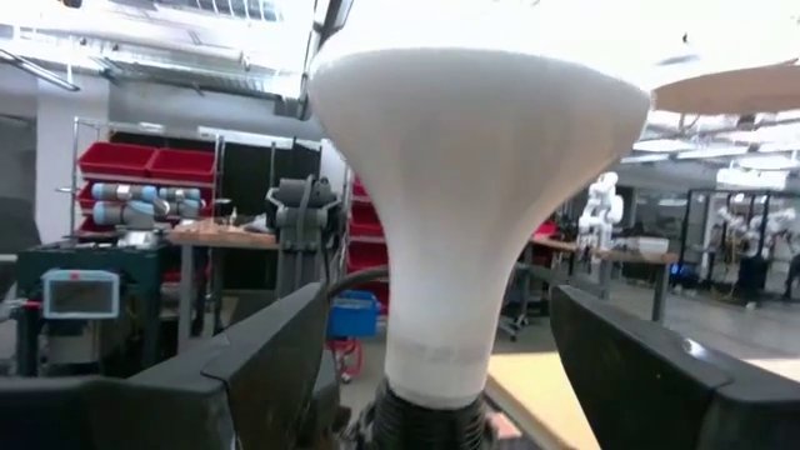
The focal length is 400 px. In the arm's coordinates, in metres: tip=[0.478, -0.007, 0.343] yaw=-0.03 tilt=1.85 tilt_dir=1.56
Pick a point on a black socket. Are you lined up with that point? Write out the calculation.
Black socket: at (430, 419)
Going straight down, the gripper lands at: (441, 298)
Offset right in the image ≈ 0.000 m
Offset up in the image ≈ 0.001 m
Image right, in the arm's axes = (cos(yaw), sin(yaw)) = (cos(-0.03), sin(-0.03)) = (1.000, -0.030)
Image up, in the arm's axes = (-sin(yaw), cos(yaw)) = (0.030, 1.000)
Move = offset right * image right + offset up * image up = 0.000 * (1.000, -0.030) + 0.001 * (0.030, 1.000) = (0.000, 0.001) m
New position = tip + move = (0.478, -0.007) + (0.000, 0.001) = (0.478, -0.006) m
Length of the move = sqrt(0.000^2 + 0.001^2) = 0.001 m
Lined up (within 0.02 m)? 0.001 < 0.02, so yes
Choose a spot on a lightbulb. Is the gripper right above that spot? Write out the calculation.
Lightbulb: at (481, 214)
Going straight down, the gripper lands at: (441, 298)
Offset right in the image ≈ 0.007 m
Offset up in the image ≈ -0.010 m, after correcting for the viewing angle (in raw pixels, the point is above the landing spot)
Image right, in the arm's axes = (cos(yaw), sin(yaw)) = (cos(-0.03), sin(-0.03)) = (1.000, -0.030)
Image up, in the arm's axes = (-sin(yaw), cos(yaw)) = (0.030, 1.000)
Move = offset right * image right + offset up * image up = 0.007 * (1.000, -0.030) + (-0.010) * (0.030, 1.000) = (0.007, -0.010) m
New position = tip + move = (0.478, -0.007) + (0.007, -0.010) = (0.485, -0.017) m
Length of the move = sqrt(0.007^2 + (-0.010)^2) = 0.012 m
Lined up (within 0.02 m)? 0.012 < 0.02, so yes
